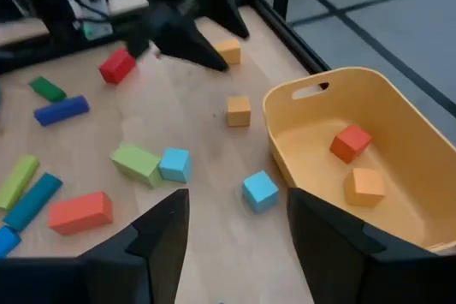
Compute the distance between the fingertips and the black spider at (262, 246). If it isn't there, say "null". null
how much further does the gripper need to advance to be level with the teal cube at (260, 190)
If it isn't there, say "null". 17cm.
